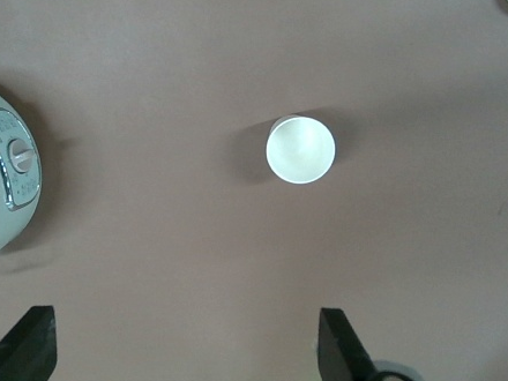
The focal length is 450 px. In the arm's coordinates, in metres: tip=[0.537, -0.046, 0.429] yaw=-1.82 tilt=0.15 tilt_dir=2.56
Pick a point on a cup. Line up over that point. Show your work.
Cup: at (299, 151)
Where the gripper would land: (223, 134)
Error right in the picture: about 0.088 m
Error up in the picture: about -0.006 m
Picture right, in the arm's axes = (cos(yaw), sin(yaw)) = (cos(-1.82), sin(-1.82)) = (-0.247, -0.969)
Picture up, in the arm's axes = (-sin(yaw), cos(yaw)) = (0.969, -0.247)
Move = error right * picture right + error up * picture up = 0.088 * (-0.247, -0.969) + (-0.006) * (0.969, -0.247) = (-0.028, -0.084) m
Goal = tip + move = (0.537, -0.046) + (-0.028, -0.084) = (0.509, -0.130) m
Distance to move = sqrt((-0.028)^2 + (-0.084)^2) = 0.089 m
Already lined up (within 0.02 m)? 0.089 >= 0.02, so no
